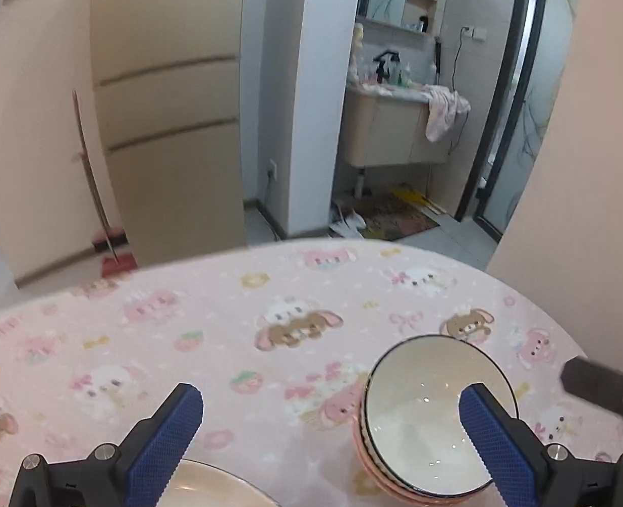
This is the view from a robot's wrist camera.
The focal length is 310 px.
(1) Say whether the spot at (362, 438) sits closer to the lens than the spot at (288, 218) does. Reply YES or NO.
Solution: YES
(2) Given the spot at (286, 279) and the spot at (131, 371), return the one closer to the camera.
Solution: The spot at (131, 371)
(3) So is the spot at (207, 395) further from the camera than 50 cm, would you say? Reply YES or NO.
Solution: NO
(4) distance camera the spot at (473, 113)
Solution: 164.7 cm
(5) Work out how far the spot at (439, 184) is from the camera's viewpoint.
Solution: 211.3 cm
(6) Find the distance between the spot at (286, 279) and the spot at (473, 113).
Solution: 189.5 cm
